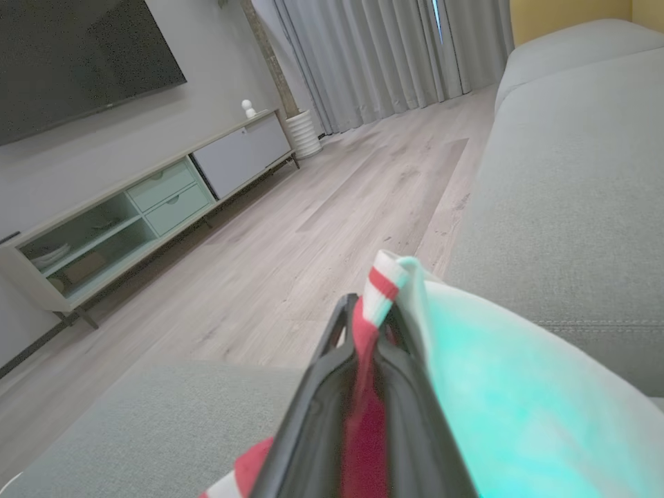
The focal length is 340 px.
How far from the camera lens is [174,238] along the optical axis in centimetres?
236.3

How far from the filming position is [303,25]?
3.275 meters

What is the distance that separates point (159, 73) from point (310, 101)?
1.601 metres

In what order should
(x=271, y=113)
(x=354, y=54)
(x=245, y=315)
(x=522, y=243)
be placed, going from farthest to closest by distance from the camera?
(x=354, y=54) → (x=271, y=113) → (x=245, y=315) → (x=522, y=243)

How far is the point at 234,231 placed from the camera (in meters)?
2.107

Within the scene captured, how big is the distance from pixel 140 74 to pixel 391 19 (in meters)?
2.010

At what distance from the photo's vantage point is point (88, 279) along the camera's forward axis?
1777 mm

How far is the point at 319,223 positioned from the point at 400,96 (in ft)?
7.006

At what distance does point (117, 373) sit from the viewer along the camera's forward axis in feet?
4.020

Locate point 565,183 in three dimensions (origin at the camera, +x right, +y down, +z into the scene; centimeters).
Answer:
(32.1, -9.1, 44.8)

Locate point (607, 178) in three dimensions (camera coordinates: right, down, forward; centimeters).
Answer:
(35.6, -9.2, 41.4)

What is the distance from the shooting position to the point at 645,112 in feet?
1.748

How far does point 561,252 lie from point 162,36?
8.941 feet

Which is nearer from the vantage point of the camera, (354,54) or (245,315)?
(245,315)

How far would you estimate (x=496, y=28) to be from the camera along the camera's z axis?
2.645 m

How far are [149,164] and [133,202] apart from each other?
540 mm

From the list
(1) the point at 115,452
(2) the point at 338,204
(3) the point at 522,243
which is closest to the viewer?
(1) the point at 115,452

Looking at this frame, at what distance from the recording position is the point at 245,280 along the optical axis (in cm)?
146.5

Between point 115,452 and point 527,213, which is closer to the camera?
point 115,452

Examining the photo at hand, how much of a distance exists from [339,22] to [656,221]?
3436 millimetres

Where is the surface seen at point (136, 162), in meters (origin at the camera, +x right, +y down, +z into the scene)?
(-1.185, -0.520, 2.217)

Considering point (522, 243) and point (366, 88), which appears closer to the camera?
point (522, 243)

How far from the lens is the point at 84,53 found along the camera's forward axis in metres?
1.949
